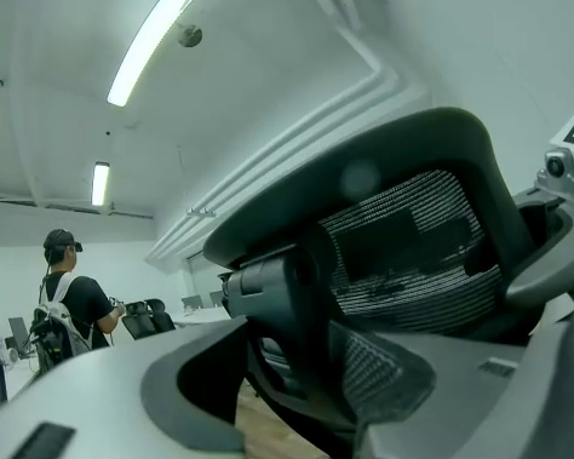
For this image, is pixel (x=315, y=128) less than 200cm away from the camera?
yes
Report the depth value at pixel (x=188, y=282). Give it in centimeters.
341.3
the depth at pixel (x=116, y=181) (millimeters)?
2527
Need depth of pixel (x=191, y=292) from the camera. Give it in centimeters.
338.1
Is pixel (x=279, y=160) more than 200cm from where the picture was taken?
no
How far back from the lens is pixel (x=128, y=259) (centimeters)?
316.6
